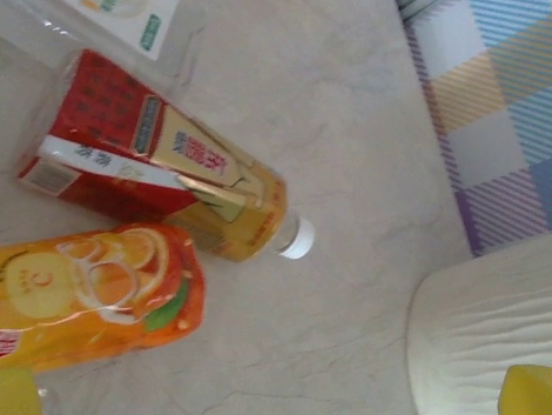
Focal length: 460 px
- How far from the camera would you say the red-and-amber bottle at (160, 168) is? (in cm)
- Roughly 22.5 cm from the viewpoint.
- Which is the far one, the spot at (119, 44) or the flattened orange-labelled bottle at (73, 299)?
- My answer is the spot at (119, 44).
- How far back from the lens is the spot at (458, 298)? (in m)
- Close to 0.412 m.
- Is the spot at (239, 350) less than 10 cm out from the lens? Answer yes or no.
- No.
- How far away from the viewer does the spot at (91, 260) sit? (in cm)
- Roughly 19.2 cm from the viewpoint.
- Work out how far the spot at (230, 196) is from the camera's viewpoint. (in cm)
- Depth: 25.1 cm.
